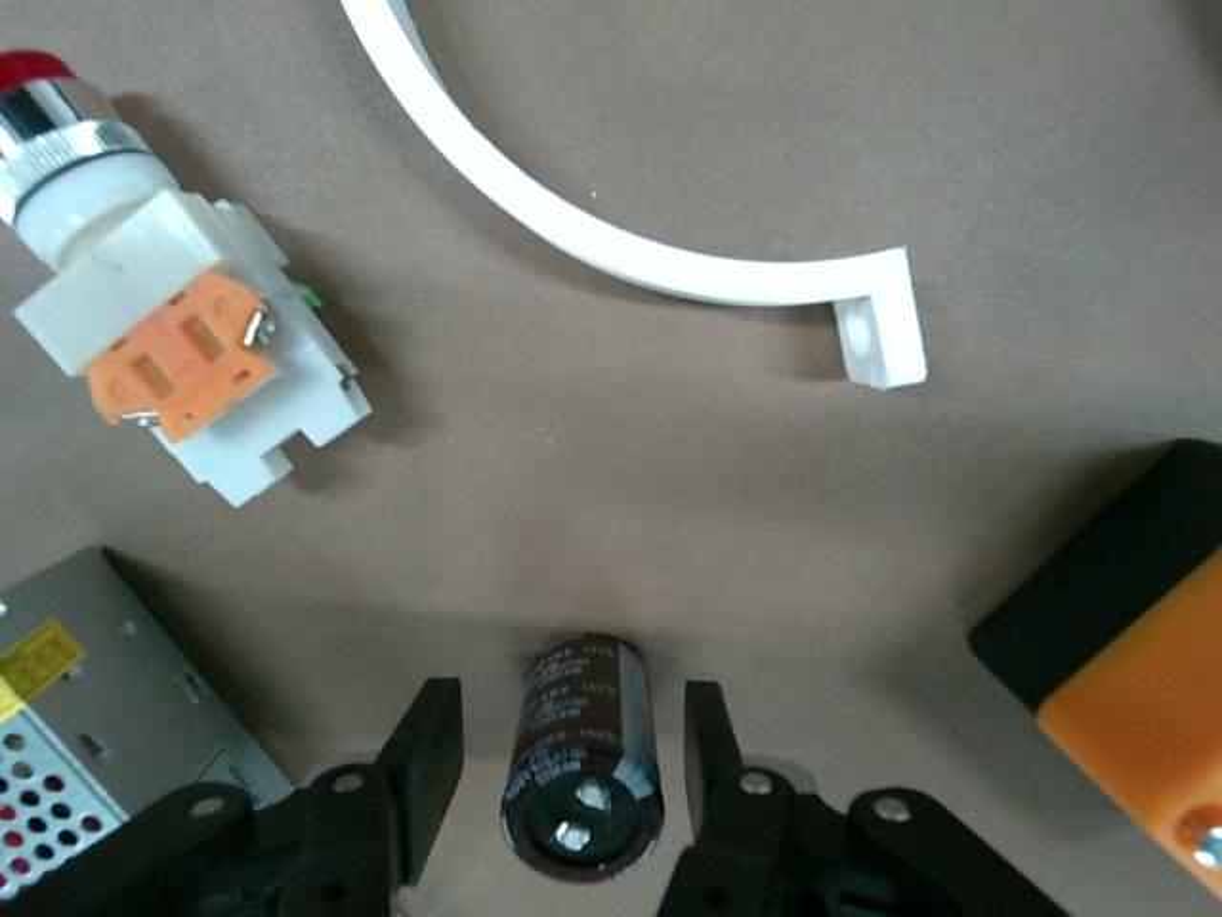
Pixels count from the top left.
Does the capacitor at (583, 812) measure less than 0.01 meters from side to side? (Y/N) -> N
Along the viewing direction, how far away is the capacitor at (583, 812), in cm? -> 13.2
